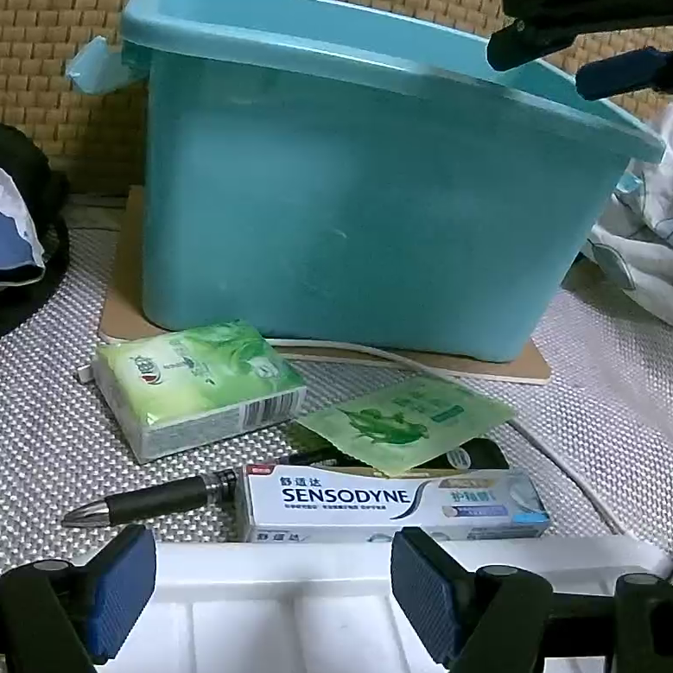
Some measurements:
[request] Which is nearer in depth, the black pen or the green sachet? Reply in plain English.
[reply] The black pen, I think.
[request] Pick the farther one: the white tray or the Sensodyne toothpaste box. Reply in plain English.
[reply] The Sensodyne toothpaste box is more distant.
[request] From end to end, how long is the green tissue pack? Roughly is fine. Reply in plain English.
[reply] It comes to about 8cm.
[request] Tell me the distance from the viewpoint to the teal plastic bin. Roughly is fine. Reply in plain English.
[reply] Maybe 27cm.
